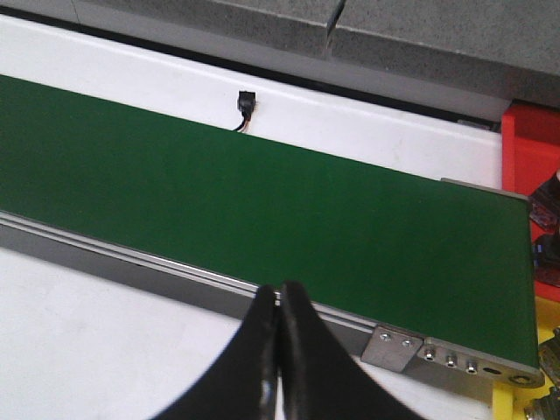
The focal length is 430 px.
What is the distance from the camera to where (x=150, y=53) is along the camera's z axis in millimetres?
598

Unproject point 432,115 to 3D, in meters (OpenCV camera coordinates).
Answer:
(0.195, -0.105, 0.544)

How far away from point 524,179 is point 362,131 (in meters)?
0.18

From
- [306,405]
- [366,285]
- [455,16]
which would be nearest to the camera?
[306,405]

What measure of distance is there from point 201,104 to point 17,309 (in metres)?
0.30

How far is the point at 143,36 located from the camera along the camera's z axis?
595mm

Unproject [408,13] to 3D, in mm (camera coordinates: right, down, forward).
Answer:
(151, -214, 500)

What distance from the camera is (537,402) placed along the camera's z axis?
31.8 cm

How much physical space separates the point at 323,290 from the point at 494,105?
33.9 cm

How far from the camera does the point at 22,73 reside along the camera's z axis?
564mm

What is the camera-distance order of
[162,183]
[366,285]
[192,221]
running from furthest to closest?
1. [162,183]
2. [192,221]
3. [366,285]

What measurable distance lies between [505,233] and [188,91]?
15.65 inches

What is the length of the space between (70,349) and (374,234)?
0.862ft

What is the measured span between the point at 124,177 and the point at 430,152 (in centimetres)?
33.8

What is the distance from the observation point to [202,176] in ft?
1.24

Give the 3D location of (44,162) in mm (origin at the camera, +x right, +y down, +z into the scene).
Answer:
(-205, -33, 382)

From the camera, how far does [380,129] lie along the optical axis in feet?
1.72

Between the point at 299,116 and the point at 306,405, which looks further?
the point at 299,116

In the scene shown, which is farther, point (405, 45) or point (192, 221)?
point (405, 45)

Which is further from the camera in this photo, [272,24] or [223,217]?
[272,24]

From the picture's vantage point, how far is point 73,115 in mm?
419

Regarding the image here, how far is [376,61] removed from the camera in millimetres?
497

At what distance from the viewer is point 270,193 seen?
0.37m
